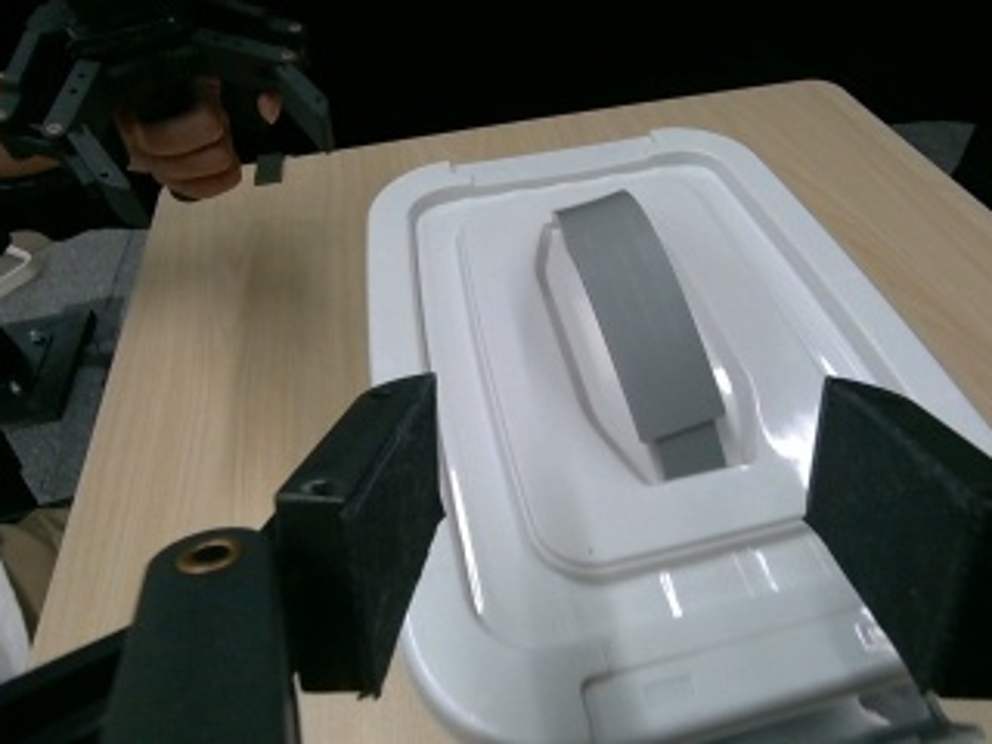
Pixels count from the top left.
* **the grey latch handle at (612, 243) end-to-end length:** 8 cm
